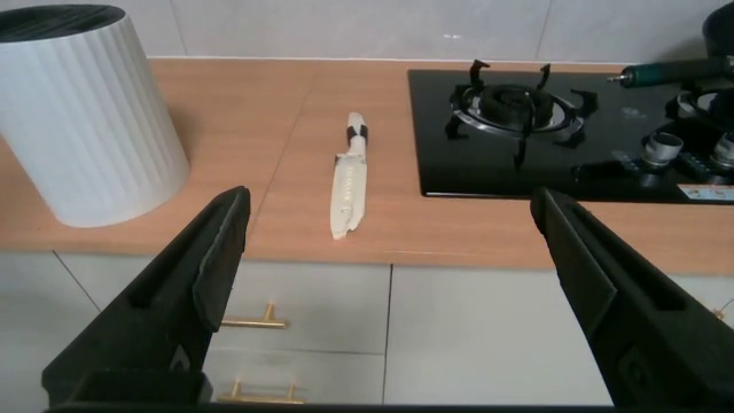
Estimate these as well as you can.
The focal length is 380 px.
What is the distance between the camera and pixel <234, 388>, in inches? ~26.7 inches
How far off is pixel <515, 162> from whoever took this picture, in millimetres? ~492 millimetres
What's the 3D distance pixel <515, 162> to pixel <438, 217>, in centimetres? ~15.7 centimetres
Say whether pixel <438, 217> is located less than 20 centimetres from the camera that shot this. No
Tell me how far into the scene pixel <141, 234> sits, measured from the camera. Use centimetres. ~40.5 centimetres
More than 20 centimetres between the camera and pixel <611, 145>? Yes
